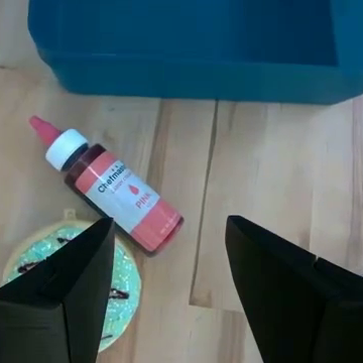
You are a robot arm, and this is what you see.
**Question:** Which is the more distant of the pink colouring bottle at column 113, row 194 and the surface at column 147, row 24?
**Answer:** The surface at column 147, row 24.

**Question:** How far does the camera sit from the green-iced doughnut at column 122, row 311?
**Answer:** About 19 cm.

**Question:** Tell me how far it is between the green-iced doughnut at column 122, row 311 and the surface at column 306, row 156.
**Answer:** About 18 cm.

**Question:** The surface at column 306, row 156 is how far from the camera?
**Answer:** About 27 cm.

**Question:** What distance separates the surface at column 93, row 294 from the camera?
**Answer:** About 8 cm.

**Question:** Where along the depth axis is the surface at column 297, row 263, counting from the camera?
**Answer:** About 7 cm.

**Question:** Give me the depth of the surface at column 46, row 157.
**Answer:** About 20 cm.

